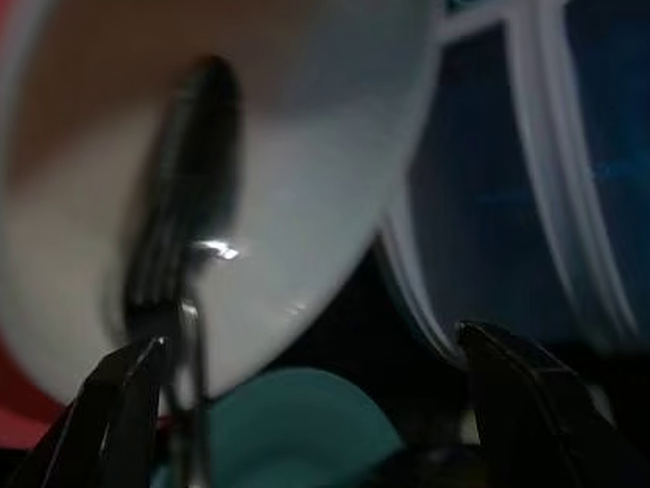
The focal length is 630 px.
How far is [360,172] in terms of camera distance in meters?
0.23

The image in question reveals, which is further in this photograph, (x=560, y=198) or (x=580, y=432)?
(x=560, y=198)

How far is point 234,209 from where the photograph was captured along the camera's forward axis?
0.21 meters

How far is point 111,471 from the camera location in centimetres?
7.5

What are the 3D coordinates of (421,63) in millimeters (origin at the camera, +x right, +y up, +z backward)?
(30, 57, -203)

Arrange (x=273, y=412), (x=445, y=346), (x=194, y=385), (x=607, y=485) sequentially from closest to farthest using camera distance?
(x=607, y=485), (x=194, y=385), (x=273, y=412), (x=445, y=346)

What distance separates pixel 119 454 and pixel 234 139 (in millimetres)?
134

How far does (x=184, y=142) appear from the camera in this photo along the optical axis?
18.5 centimetres

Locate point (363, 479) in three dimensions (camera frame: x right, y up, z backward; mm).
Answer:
(15, -90, -242)

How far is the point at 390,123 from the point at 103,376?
156 mm

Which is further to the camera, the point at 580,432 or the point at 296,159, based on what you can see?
the point at 296,159

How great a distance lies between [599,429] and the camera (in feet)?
0.26

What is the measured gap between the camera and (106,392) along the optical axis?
0.268 feet

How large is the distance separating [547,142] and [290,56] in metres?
0.16

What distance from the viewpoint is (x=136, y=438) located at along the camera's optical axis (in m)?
0.09

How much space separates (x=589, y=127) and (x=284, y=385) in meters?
0.20

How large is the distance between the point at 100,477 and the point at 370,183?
17.1 centimetres

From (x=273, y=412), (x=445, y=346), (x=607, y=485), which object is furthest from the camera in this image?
(x=445, y=346)

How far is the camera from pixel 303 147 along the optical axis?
22.0 centimetres

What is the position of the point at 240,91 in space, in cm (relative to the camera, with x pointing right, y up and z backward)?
(-2.7, 4.9, -20.1)

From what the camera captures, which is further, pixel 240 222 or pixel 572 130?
pixel 572 130

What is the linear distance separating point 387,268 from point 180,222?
0.21 metres

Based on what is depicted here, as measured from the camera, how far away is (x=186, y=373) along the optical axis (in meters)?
0.17
